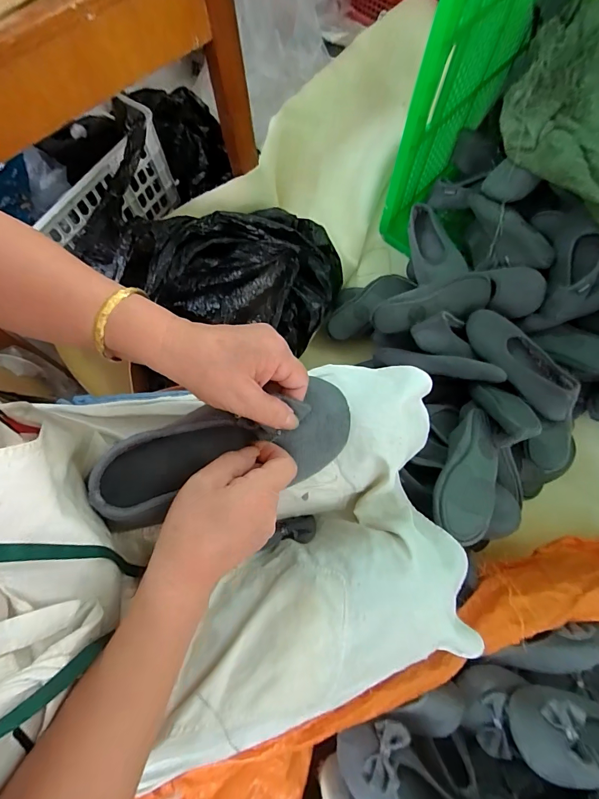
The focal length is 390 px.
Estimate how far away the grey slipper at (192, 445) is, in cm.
33.0
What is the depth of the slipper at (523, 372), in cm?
71.4
